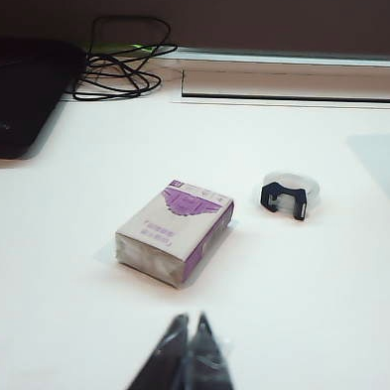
Q1. Determine the physical width of the purple-and-white box located at (176, 231). Reply in plain English.
A1. I'd say 58 millimetres.

